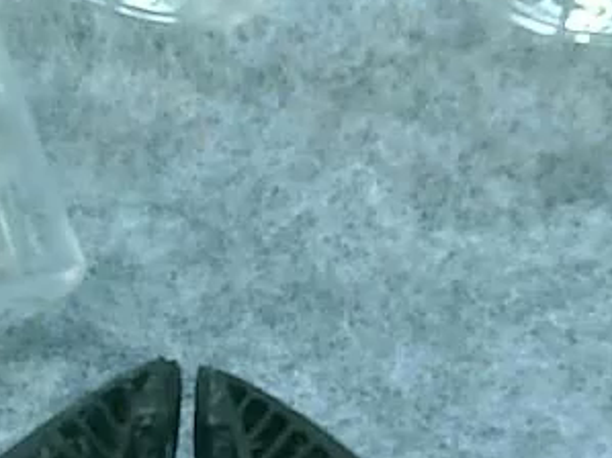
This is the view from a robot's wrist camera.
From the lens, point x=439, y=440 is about 135 millimeters away.
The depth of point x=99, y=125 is 141 millimeters.
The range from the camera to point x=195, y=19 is 143 millimeters.
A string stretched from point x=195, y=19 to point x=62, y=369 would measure 57 millimeters.
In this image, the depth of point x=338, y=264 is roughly 139 millimeters.
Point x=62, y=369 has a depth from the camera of 136 millimeters.
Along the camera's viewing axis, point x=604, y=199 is 140 millimeters out.
